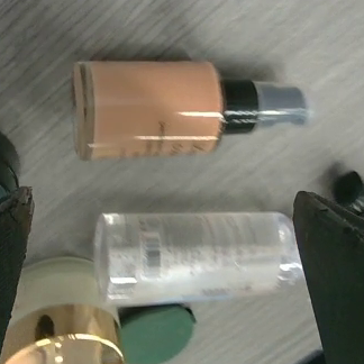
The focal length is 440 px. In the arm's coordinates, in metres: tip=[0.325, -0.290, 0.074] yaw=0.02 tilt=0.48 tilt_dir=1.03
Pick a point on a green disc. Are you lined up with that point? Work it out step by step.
Green disc: pixel (155, 335)
Where the gripper would land: (136, 131)
Gap right in the picture ≈ 0.005 m
Gap up in the picture ≈ -0.131 m
Picture right, in the arm's axes = (cos(yaw), sin(yaw)) = (cos(0.02), sin(0.02)) = (1.000, 0.020)
Picture up, in the arm's axes = (-sin(yaw), cos(yaw)) = (-0.020, 1.000)
Move = gap right × picture right + gap up × picture up = 0.005 × (1.000, 0.020) + (-0.131) × (-0.020, 1.000) = (0.008, -0.131) m
Goal = tip + move = (0.325, -0.290) + (0.008, -0.131) = (0.333, -0.421) m
Distance to move = √(0.008² + (-0.131)²) = 0.131 m
Lined up (within 0.02 m)? 0.131 ≥ 0.02, so no
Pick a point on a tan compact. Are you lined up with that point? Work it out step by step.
Tan compact: pixel (57, 356)
Where the gripper would land: (136, 131)
Gap right in the picture ≈ -0.046 m
Gap up in the picture ≈ -0.082 m
Picture right, in the arm's axes = (cos(yaw), sin(yaw)) = (cos(0.02), sin(0.02)) = (1.000, 0.020)
Picture up, in the arm's axes = (-sin(yaw), cos(yaw)) = (-0.020, 1.000)
Move = gap right × picture right + gap up × picture up = -0.046 × (1.000, 0.020) + (-0.082) × (-0.020, 1.000) = (-0.044, -0.083) m
Goal = tip + move = (0.325, -0.290) + (-0.044, -0.083) = (0.281, -0.373) m
Distance to move = √((-0.044)² + (-0.083)²) = 0.094 m
Lined up (within 0.02 m)? 0.094 ≥ 0.02, so no
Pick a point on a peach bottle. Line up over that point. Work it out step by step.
Peach bottle: pixel (148, 109)
Where the gripper would land: (136, 131)
Gap right in the picture ≈ -0.001 m
Gap up in the picture ≈ 0.025 m
Picture right, in the arm's axes = (cos(yaw), sin(yaw)) = (cos(0.02), sin(0.02)) = (1.000, 0.020)
Picture up, in the arm's axes = (-sin(yaw), cos(yaw)) = (-0.020, 1.000)
Move = gap right × picture right + gap up × picture up = -0.001 × (1.000, 0.020) + 0.025 × (-0.020, 1.000) = (-0.002, 0.025) m
Goal = tip + move = (0.325, -0.290) + (-0.002, 0.025) = (0.323, -0.265) m
Distance to move = √((-0.002)² + 0.025²) = 0.025 m
Lined up to begin with (within 0.02 m)? 0.025 ≥ 0.02, so no
